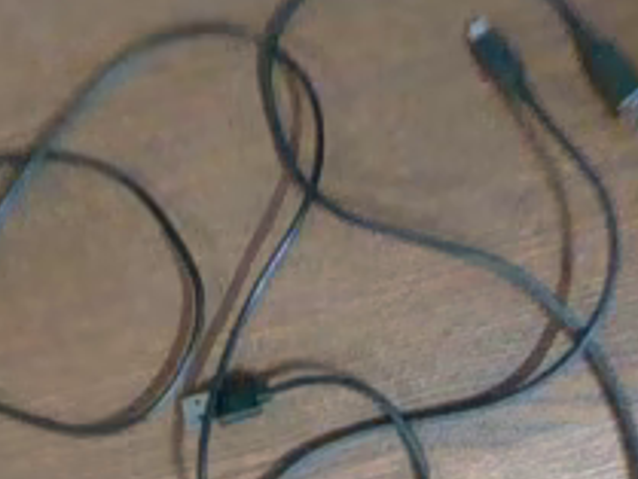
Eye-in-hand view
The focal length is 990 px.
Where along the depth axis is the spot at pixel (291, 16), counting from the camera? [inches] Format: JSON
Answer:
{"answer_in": 16.3}
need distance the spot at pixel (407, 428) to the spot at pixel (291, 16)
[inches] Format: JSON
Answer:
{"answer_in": 6.8}
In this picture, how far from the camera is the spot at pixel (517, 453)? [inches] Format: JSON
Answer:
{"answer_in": 15.5}
